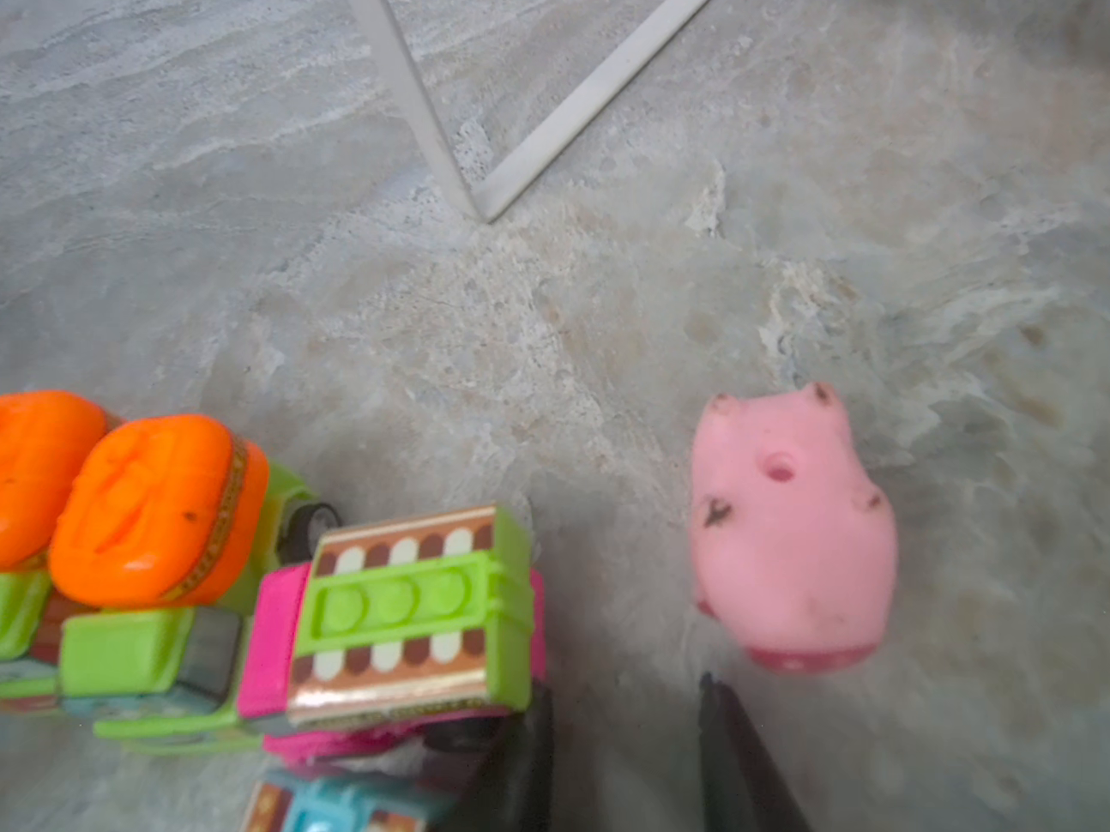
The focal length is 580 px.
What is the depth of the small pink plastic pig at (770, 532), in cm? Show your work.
Actual size ≈ 3.0 cm
Opposite edges: (690, 543), (893, 517)
Size in the image = √((893 - 690)² + (543 - 517)²) = 205 px
Depth = focal length × actual size / size in the image = 580 × 3.0 / 205 = 8.5 cm
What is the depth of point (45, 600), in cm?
9.4
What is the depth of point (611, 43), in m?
0.19
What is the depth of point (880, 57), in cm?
17.3
